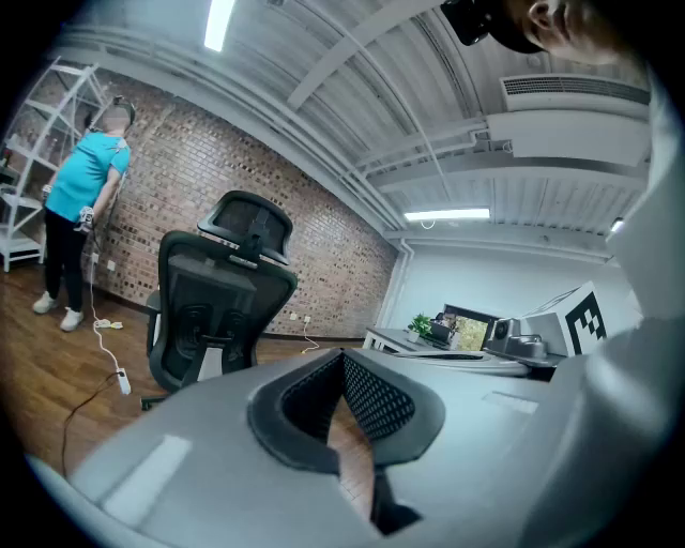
Prompt: depth check: the spot at (221, 219) vs the spot at (355, 180), which is farther
Answer in a sentence.
Response: The spot at (355, 180) is more distant.

Prompt: depth check: the spot at (303, 140) vs the spot at (421, 183), which is farther
Answer in a sentence.
Response: The spot at (421, 183) is more distant.

Prompt: depth check: the spot at (323, 287) vs the spot at (308, 173), which is farther
Answer in a sentence.
Response: The spot at (323, 287) is more distant.

Prompt: What's the depth to the spot at (415, 167)? Tell me briefly.
Response: About 1.99 metres from the camera.

Prompt: So how far is the spot at (421, 183) from the spot at (415, 167)? Tell me briefly.
Response: Roughly 0.25 metres in a straight line.

Prompt: Quick check: how far is the spot at (221, 219) from the spot at (303, 140)? Tell me briefly.
Response: Close to 1.87 metres.

